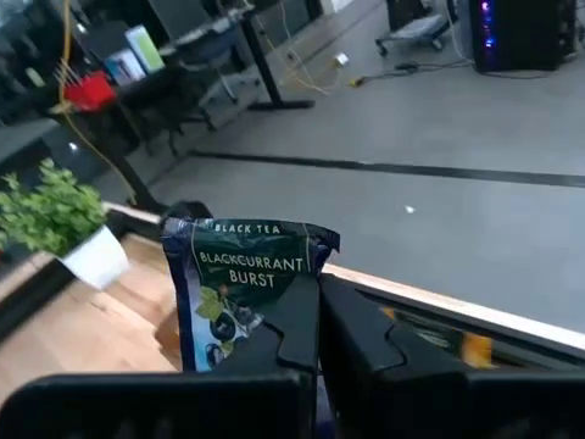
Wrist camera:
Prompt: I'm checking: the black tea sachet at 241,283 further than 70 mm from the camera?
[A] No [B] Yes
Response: B

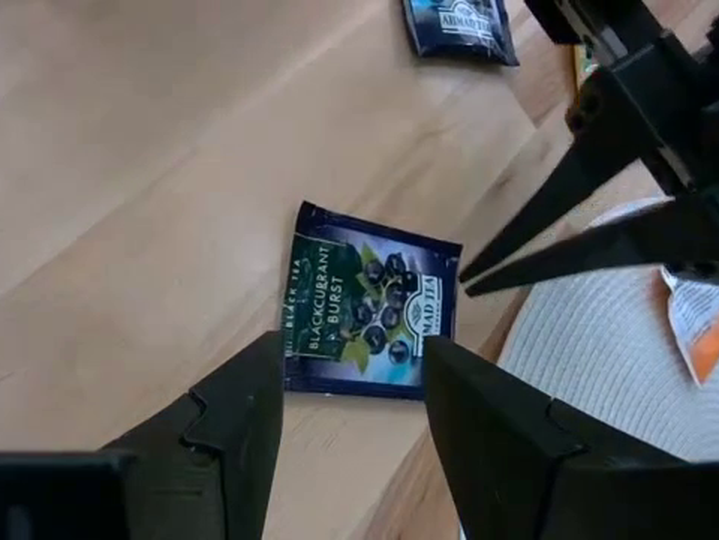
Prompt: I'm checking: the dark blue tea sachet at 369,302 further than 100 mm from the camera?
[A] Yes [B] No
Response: A

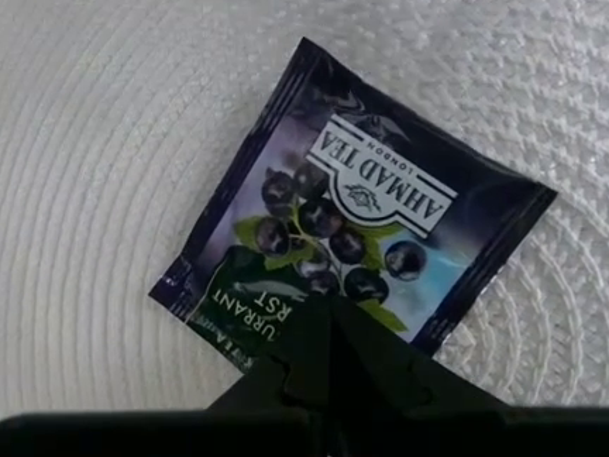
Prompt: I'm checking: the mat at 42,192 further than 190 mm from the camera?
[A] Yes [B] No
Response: B

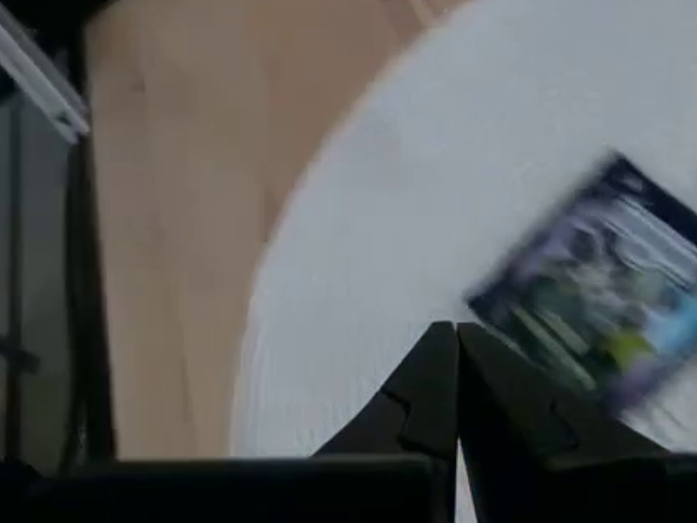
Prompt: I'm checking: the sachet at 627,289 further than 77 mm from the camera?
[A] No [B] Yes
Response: B

